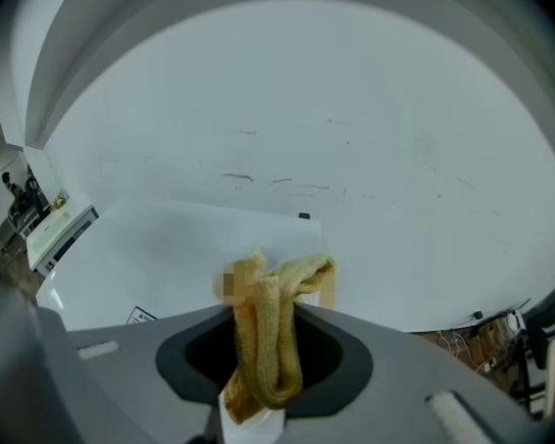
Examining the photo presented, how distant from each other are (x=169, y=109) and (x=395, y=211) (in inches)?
21.79

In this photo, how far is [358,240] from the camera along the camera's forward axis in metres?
0.375

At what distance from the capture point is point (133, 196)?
1.531 ft

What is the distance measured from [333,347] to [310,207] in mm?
306

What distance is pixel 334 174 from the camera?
28.9 cm

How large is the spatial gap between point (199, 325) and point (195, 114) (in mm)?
366

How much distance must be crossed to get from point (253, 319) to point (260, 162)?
289 millimetres

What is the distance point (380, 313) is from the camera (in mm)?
454

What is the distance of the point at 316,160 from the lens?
0.282m

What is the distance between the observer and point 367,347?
5.1 centimetres

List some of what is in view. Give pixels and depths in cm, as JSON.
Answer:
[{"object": "yellow terry cloth", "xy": [270, 324], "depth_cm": 8.1}]

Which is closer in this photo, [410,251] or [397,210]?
[397,210]

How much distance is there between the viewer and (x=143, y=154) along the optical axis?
0.342 metres

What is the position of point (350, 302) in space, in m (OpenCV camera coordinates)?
(0.250, 0.269, 0.460)

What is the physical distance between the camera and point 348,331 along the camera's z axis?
2.55 inches

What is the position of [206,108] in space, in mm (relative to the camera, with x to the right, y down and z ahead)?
(-138, -229, 252)
